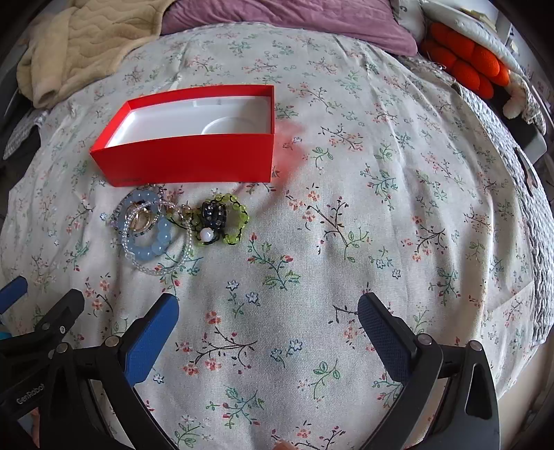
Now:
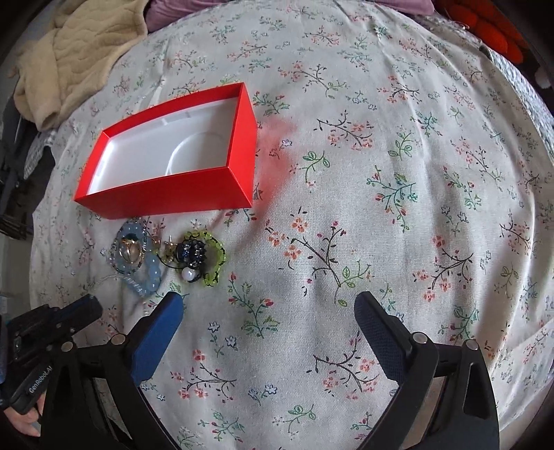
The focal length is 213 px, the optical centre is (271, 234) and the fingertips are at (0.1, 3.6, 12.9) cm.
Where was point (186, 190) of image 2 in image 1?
[220, 154]
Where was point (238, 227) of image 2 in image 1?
[259, 195]
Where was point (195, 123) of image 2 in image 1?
[225, 109]
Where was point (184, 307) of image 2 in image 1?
[197, 271]
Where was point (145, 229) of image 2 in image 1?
[159, 194]
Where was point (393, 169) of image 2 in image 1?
[379, 167]
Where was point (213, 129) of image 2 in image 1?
[244, 116]
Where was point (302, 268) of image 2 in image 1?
[316, 230]
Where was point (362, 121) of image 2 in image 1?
[354, 132]
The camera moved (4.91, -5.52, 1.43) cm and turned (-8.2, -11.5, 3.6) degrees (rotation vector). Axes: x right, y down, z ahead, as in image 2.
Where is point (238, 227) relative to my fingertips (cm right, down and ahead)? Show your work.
Same point in image 1: (259, 195)
Lens distortion: small
Without the rotation = (259, 195) rotated by (8.2, 11.5, -3.6) degrees = (299, 161)
Disparity in y = 161 - 227 = -66 px
Pixels from centre = 161 - 234 = -73 px
Depth = (focal length * move down - pixels from centre * move ahead) / disparity = (213 * (-5.52) - (-73) * 1.43) / (-66) = (-1175.76 - (-104.39)) / (-66) = -1071.37 / (-66) = 16.2 cm
Right of the camera = (x - centre x) * depth / focal length = (238 - 271) * 16.2 / 213 = -2.5 cm
Down from the camera = (y - centre y) * depth / focal length = (227 - 234) * 16.2 / 213 = -0.5 cm
Offset = (right, down, depth) - fingertips = (-2.5, -0.5, 16.2) - (0.1, 3.6, 12.9) = (-2.6, -4.1, 3.3) cm
Is that point where the fingertips would close? no
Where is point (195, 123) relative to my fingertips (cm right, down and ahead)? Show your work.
Same point in image 1: (225, 109)
Lens distortion: significant, but it mostly cancels in the depth
Without the rotation = (225, 109) rotated by (8.2, 11.5, -3.6) degrees = (257, 70)
Disparity in x = 257 - 195 = 62 px
Pixels from centre = 257 - 271 = -14 px
Depth = (focal length * move right - pixels from centre * move ahead) / disparity = (213 * 4.91 - (-14) * 1.43) / 62 = (1045.83 - (-20.02)) / 62 = 1065.85 / 62 = 17.2 cm
Right of the camera: about -7.2 cm
Down from the camera: about -10.4 cm
Offset = (right, down, depth) - fingertips = (-7.2, -10.4, 17.2) - (0.1, 3.6, 12.9) = (-7.3, -14.0, 4.3) cm
Is that point where the fingertips would close? no
